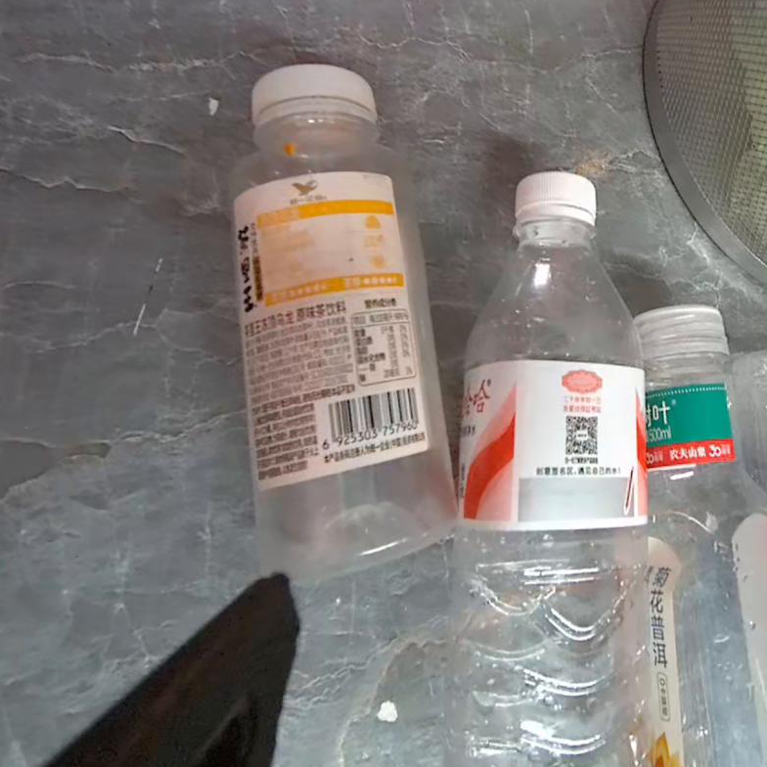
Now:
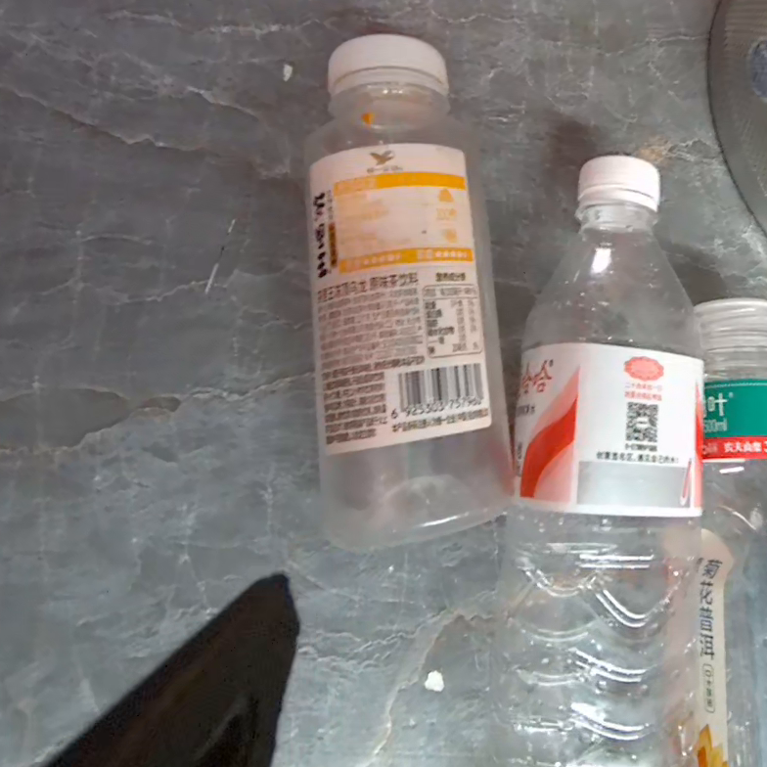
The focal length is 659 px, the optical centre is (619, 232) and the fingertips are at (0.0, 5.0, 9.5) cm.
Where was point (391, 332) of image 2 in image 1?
[319, 363]
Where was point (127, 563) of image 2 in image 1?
[58, 616]
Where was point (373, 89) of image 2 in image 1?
[297, 119]
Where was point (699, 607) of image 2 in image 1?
[649, 615]
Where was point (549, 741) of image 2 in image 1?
[500, 762]
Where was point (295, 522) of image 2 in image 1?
[236, 561]
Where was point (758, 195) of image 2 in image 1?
[700, 201]
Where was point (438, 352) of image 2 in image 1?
[369, 380]
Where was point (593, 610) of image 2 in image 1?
[539, 628]
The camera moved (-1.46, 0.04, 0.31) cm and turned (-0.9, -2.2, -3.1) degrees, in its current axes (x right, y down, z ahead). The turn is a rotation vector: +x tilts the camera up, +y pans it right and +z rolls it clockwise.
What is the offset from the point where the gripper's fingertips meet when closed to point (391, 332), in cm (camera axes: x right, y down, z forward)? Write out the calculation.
In image 1: (319, 363)
Lens distortion: small
Without the rotation = (319, 363) rotated by (0.9, 2.2, 3.1) degrees = (344, 335)
Parallax in x = 344 − 391 = -47 px
Pixels from centre = 344 − 619 = -275 px
Depth = (focal length × move right − pixels from centre × move ahead) / parallax = (659 × (-1.46) − (-275) × 0.31) / (-47) = (-962.14 − (-85.25)) / (-47) = -876.89 / (-47) = 18.7 cm
Right of the camera = (x − centre x) × depth / focal length = (391 − 619) × 18.7 / 659 = -6.5 cm
Down from the camera = (y − centre y) × depth / focal length = (332 − 232) × 18.7 / 659 = 2.8 cm
Offset = (right, down, depth) − fingertips = (-6.5, 2.8, 18.7) − (0.0, 5.0, 9.5) = (-6.5, -2.2, 9.2) cm
Between the fingers? no
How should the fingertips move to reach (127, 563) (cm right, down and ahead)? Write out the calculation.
In image 1: (58, 616)
Lens distortion: small
Without the rotation = (58, 616) rotated by (0.9, 2.2, 3.1) degrees = (86, 562)
Parallax in x = 86 − 127 = -41 px
Pixels from centre = 86 − 619 = -533 px
Depth = (focal length × move right − pixels from centre × move ahead) / parallax = (659 × (-1.46) − (-533) × 0.31) / (-41) = (-962.14 − (-165.23)) / (-41) = -796.91 / (-41) = 19.4 cm
Right of the camera ≈ -14.5 cm
Down from the camera ≈ 9.1 cm
Offset = (right, down, depth) − fingertips = (-14.5, 9.1, 19.4) − (0.0, 5.0, 9.5) = (-14.5, 4.1, 9.9) cm
Between the fingers? no
